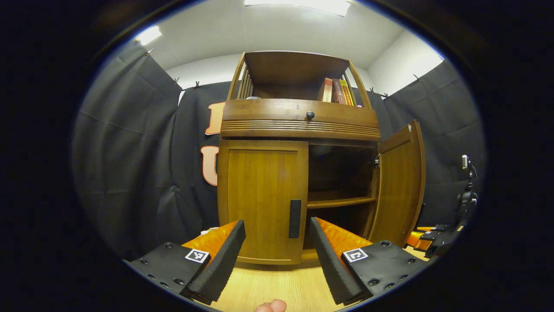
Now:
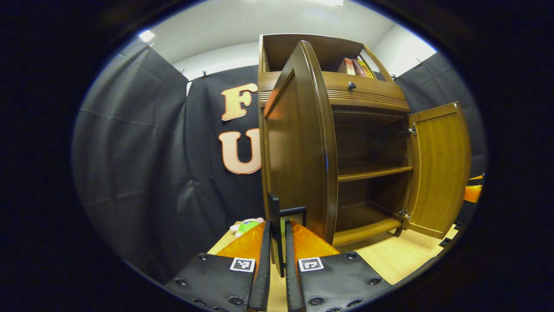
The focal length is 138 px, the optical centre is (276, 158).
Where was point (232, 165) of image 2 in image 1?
[209, 177]
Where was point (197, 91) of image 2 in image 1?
[187, 101]
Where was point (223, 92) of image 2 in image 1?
[210, 106]
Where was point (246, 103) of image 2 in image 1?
hidden
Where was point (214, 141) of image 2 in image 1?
[197, 152]
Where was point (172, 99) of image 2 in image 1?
[164, 108]
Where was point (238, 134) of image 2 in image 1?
[217, 149]
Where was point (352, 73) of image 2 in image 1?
[328, 95]
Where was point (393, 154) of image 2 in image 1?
[361, 182]
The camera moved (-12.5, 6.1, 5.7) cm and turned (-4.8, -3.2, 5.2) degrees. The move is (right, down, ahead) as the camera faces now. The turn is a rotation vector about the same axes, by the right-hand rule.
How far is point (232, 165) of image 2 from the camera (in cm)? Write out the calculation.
Same point in image 1: (209, 177)
Lens distortion: too large to triangulate
Estimated depth ≈ 88.5 cm
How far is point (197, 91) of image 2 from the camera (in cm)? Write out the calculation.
Same point in image 1: (187, 101)
Lens distortion: too large to triangulate
Estimated depth ≈ 91.7 cm
